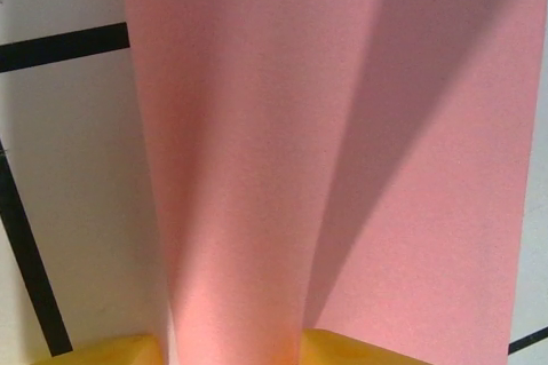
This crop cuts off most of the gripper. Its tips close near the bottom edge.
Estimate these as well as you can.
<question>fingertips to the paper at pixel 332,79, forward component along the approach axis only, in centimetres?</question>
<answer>approx. 1.7cm</answer>
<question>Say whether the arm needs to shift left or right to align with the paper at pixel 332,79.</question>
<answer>right</answer>
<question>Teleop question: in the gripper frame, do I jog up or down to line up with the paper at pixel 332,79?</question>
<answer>up</answer>
